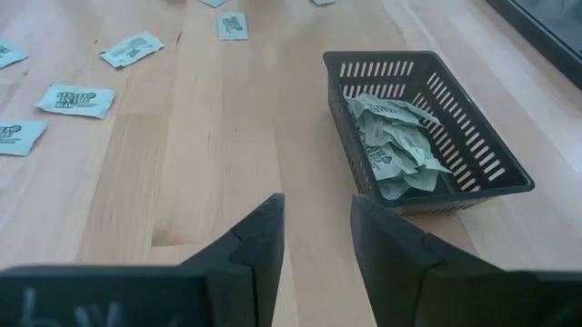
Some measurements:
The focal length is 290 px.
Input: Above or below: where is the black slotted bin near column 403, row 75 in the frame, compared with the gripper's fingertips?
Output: Above.
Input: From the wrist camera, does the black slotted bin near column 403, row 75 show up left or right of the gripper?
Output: Right.
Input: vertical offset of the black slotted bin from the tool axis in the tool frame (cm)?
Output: 3.5 centimeters up.
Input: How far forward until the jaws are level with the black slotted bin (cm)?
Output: 20.5 centimeters.
